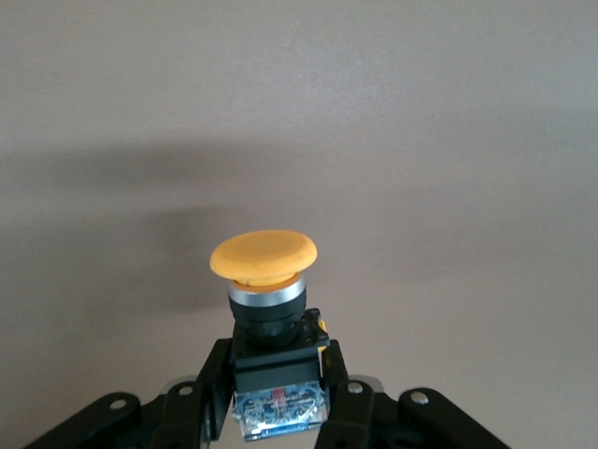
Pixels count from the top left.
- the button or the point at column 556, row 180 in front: The button.
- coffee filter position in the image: Coffee filter not visible.
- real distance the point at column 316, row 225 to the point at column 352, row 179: 46 millimetres.
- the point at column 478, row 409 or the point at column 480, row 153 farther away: The point at column 478, row 409.
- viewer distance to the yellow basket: Not in this picture.
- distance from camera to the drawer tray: Drawer tray not visible.
